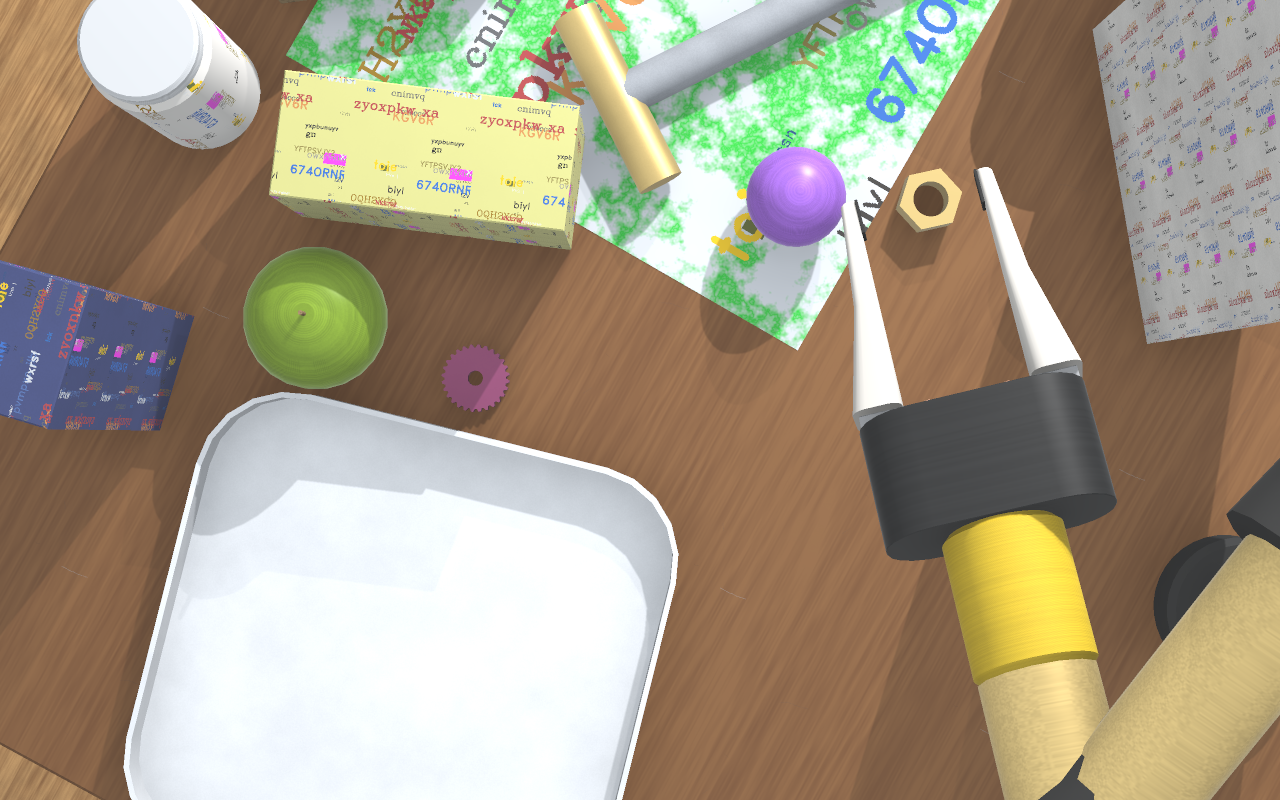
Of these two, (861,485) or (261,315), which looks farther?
(861,485)

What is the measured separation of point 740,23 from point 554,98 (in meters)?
0.117

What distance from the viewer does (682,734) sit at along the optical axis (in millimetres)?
1061

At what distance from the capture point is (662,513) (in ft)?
3.413

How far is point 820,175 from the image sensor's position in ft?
3.327

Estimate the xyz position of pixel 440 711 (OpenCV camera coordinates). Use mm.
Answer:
(-116, 181, 1058)

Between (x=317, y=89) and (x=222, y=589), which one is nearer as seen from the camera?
(x=317, y=89)

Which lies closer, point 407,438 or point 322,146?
point 322,146

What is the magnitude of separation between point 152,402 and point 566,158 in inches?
10.90

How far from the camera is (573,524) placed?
1.060 meters

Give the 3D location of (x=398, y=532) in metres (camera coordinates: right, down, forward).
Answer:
(-0.141, 0.077, 1.060)

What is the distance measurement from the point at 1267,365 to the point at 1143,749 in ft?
1.496

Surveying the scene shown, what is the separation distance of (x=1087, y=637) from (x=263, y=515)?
52.3cm

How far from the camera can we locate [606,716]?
41.66 inches

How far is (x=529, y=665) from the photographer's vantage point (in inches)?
41.69

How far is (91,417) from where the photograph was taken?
0.925 meters

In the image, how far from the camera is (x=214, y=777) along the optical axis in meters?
1.058
